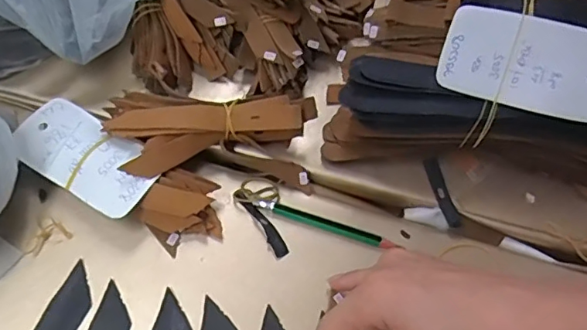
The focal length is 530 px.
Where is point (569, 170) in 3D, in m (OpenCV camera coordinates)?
(0.189, 0.004, 0.364)

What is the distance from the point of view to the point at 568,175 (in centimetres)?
36.7

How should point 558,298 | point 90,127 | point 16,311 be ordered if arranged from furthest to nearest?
point 90,127 → point 16,311 → point 558,298

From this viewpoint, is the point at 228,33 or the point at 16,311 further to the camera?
the point at 228,33

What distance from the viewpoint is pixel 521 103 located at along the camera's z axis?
329mm

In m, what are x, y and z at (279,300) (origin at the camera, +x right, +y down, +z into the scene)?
(-0.009, 0.085, 0.335)

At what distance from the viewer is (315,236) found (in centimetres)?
35.2

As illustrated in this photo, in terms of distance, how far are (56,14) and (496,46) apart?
11.25 inches

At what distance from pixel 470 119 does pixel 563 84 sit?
5.7 centimetres

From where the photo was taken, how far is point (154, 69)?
1.228 feet

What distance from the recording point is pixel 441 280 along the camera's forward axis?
0.823ft

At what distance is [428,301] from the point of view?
244 millimetres

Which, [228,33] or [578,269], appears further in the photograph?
[228,33]

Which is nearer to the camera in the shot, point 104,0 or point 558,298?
point 558,298

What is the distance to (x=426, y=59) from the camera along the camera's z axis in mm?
373

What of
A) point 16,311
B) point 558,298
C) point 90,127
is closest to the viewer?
point 558,298

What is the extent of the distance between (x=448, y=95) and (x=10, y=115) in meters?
0.305

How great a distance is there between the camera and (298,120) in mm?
356

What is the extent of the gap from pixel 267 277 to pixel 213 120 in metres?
0.110

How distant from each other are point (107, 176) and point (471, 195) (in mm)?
245

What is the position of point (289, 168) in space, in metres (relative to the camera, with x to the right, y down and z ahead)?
(-0.003, 0.003, 0.375)

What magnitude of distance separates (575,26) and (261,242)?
0.233 metres

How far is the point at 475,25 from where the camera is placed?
32.5 centimetres
